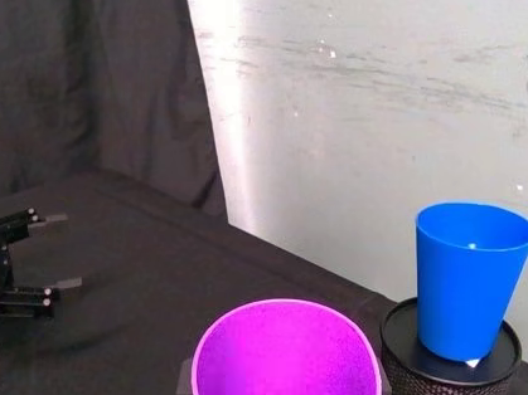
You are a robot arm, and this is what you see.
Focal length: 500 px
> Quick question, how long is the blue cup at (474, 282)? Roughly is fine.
~9 cm
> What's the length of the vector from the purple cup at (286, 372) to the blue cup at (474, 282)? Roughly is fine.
~15 cm
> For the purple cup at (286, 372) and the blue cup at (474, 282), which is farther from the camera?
the blue cup
